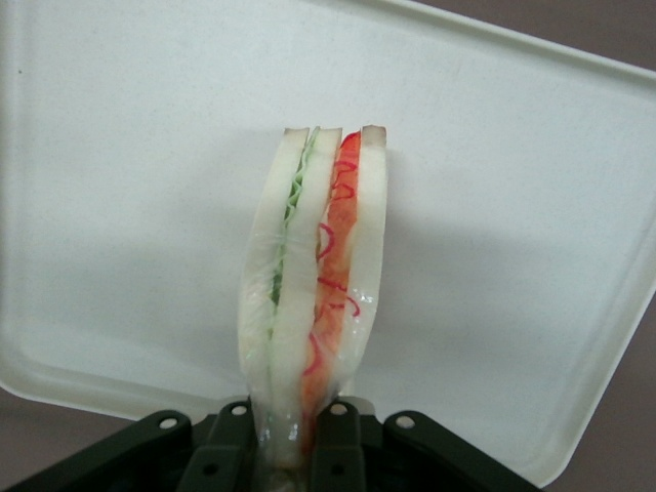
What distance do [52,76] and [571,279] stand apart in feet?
1.020

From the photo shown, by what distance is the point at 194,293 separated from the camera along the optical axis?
0.239 m

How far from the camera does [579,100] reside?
21.1 centimetres

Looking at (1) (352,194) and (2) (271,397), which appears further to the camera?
(1) (352,194)

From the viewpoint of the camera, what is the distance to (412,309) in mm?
242

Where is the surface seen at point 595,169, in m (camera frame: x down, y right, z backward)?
(-0.046, 0.148, -0.221)

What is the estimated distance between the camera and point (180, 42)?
0.202 meters

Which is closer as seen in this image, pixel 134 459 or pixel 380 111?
pixel 134 459

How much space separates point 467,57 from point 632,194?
12.3 cm

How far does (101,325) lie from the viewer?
244 millimetres

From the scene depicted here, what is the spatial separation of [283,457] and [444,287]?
154 mm

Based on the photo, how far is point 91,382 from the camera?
25.4 centimetres

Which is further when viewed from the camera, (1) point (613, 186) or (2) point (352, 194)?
(1) point (613, 186)

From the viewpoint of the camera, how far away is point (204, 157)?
0.218 metres

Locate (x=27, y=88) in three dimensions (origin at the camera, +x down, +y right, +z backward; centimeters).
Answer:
(-8.5, -15.9, -20.7)

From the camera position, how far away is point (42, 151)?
216 millimetres

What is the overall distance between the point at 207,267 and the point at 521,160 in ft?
0.619

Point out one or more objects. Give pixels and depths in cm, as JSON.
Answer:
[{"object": "cream tray", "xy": [144, 205], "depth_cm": 22.5}, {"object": "sandwich", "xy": [313, 277], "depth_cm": 13.4}]
